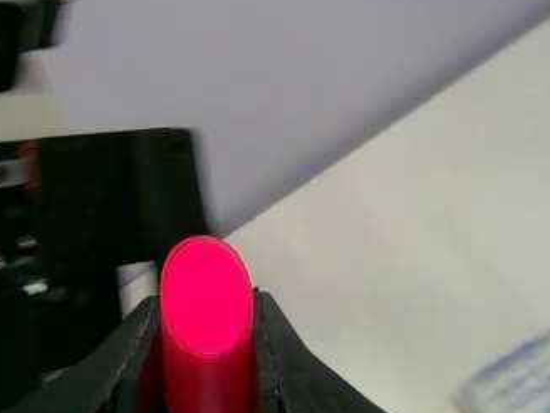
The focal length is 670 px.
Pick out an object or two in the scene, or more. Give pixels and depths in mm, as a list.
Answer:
- cap (205, 321): 113 mm

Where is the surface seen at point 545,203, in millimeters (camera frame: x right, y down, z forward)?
(222, -2, 558)

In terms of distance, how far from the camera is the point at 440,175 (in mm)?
641

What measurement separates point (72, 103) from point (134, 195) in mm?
452

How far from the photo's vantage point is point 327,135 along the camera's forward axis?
0.766 meters

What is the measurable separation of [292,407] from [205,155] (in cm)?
65.5

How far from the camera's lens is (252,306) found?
11.8cm

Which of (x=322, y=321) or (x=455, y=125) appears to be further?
(x=455, y=125)

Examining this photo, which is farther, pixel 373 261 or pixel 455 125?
pixel 455 125

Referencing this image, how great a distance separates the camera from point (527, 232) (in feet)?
1.800

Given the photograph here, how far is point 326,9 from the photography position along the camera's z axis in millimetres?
693

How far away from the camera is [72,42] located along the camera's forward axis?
0.624m

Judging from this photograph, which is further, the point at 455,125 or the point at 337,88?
the point at 337,88

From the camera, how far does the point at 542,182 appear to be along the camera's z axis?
0.577 meters

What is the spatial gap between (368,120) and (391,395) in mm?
362

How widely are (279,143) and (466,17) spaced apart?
249mm

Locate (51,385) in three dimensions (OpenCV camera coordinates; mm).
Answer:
(-32, 25, 91)

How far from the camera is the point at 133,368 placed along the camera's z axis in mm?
101
